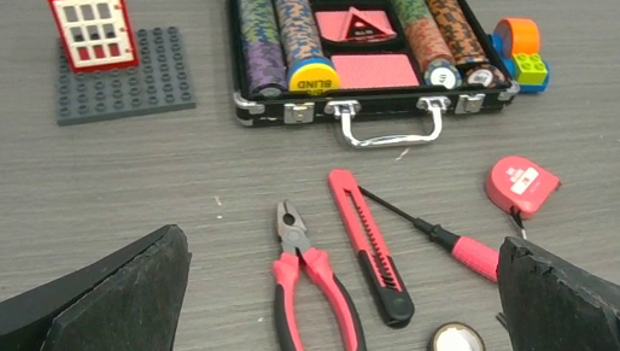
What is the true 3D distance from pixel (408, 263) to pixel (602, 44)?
Approximately 46.5cm.
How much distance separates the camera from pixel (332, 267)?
Approximately 43.3cm.
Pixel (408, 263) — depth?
Approximately 43.9cm.
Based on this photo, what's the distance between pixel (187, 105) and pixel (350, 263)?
Approximately 23.5cm.
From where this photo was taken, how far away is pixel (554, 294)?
Approximately 10.1cm.
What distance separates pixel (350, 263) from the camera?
Approximately 43.6cm.
